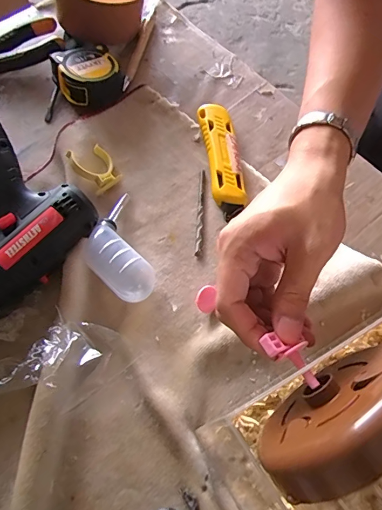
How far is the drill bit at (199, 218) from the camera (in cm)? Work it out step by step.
Opposite edges: (203, 169), (198, 258)
Actual span ~ 8.6 cm
Span in pixels = sqrt((203 - 198)**2 + (258 - 169)**2) = 89 px
Focal length ~ 410 px
Depth = focal length * actual span / span in pixels = 410 * 8.6 / 89 = 39.6 cm
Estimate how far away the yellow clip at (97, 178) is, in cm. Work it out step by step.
Opposite edges: (69, 150), (107, 191)
Actual span ~ 5.5 cm
Span in pixels = sqrt((107 - 69)**2 + (191 - 150)**2) = 56 px
Depth = focal length * actual span / span in pixels = 410 * 5.5 / 56 = 40.3 cm
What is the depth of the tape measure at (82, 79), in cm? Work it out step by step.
Opposite edges: (53, 78), (124, 78)
Actual span ~ 7.8 cm
Span in pixels = 124 - 53 = 71 px
Depth = focal length * actual span / span in pixels = 410 * 7.8 / 71 = 45.0 cm
